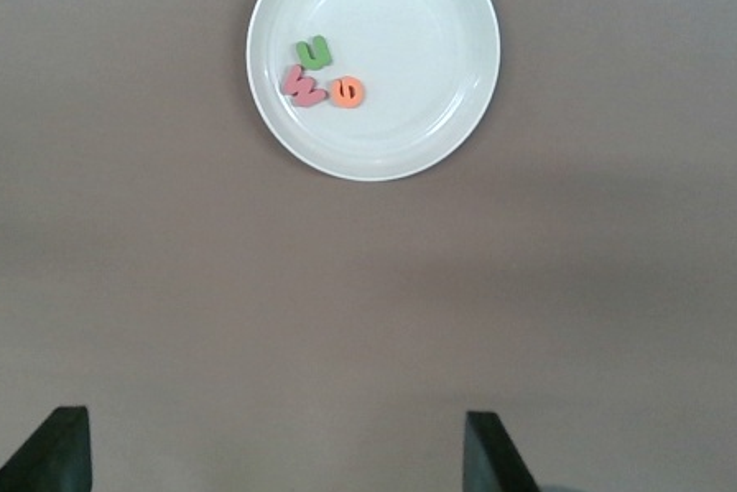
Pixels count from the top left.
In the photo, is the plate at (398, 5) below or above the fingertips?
above
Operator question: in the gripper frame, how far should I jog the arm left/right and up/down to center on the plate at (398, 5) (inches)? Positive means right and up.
(+2.9, +6.6)
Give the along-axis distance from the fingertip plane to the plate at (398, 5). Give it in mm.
362
